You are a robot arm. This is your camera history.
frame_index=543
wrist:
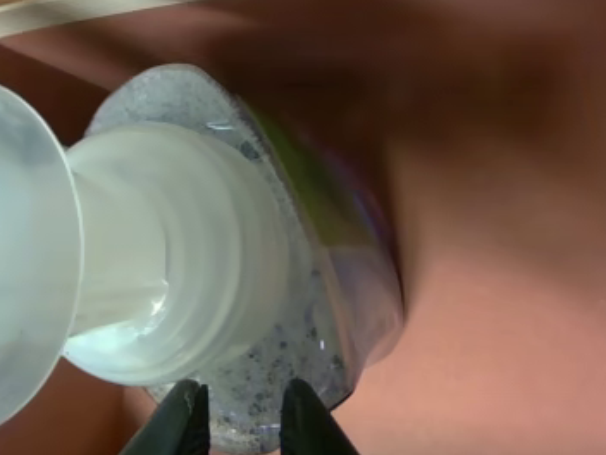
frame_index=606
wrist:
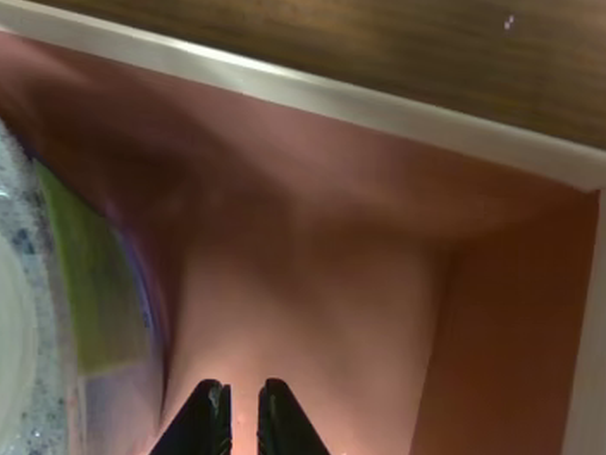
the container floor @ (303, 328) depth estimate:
18 centimeters
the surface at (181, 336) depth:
18 centimeters
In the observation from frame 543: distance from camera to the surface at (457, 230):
19 centimeters
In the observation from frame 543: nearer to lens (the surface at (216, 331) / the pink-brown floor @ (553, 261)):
the surface at (216, 331)
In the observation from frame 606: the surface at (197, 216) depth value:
18 centimeters
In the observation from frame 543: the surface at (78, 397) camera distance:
19 centimeters
